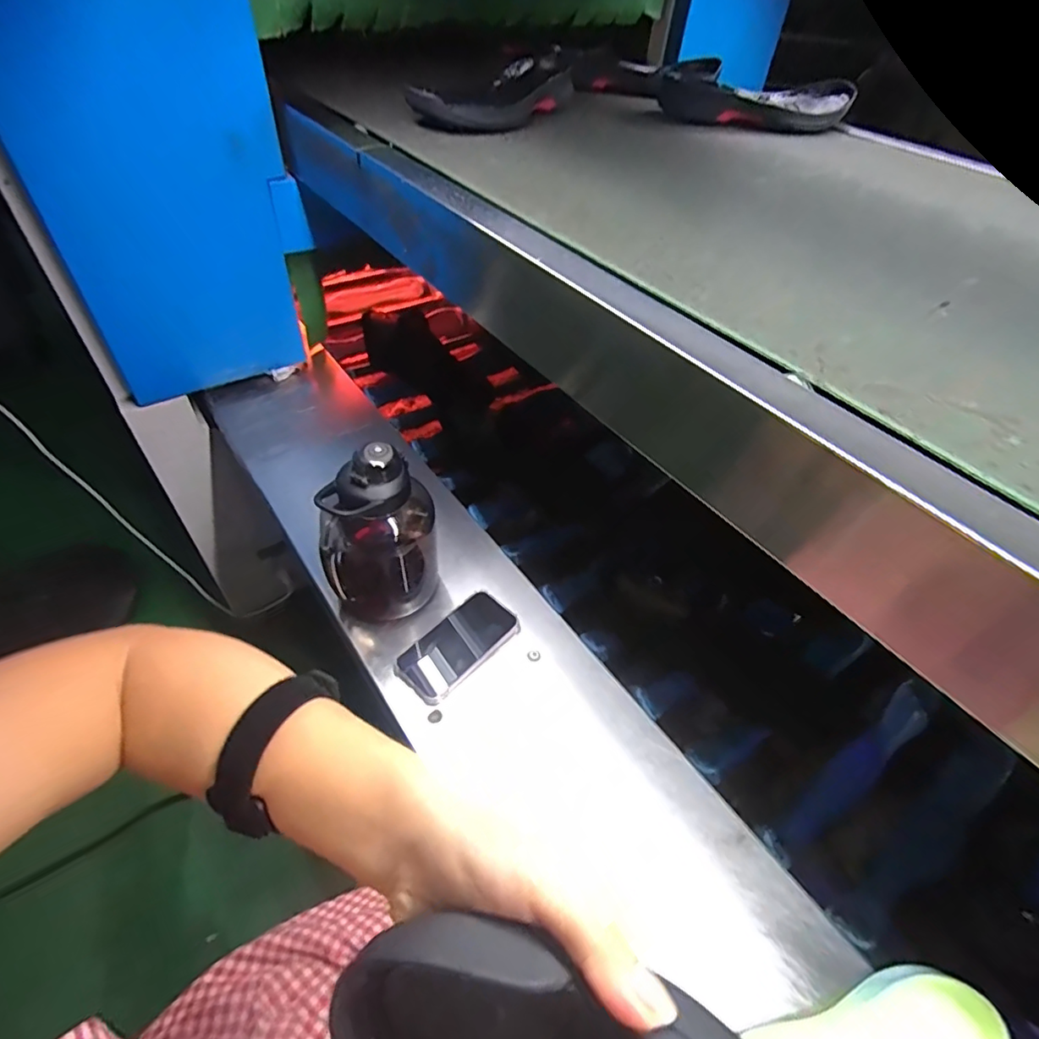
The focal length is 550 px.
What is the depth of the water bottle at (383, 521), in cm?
65.6
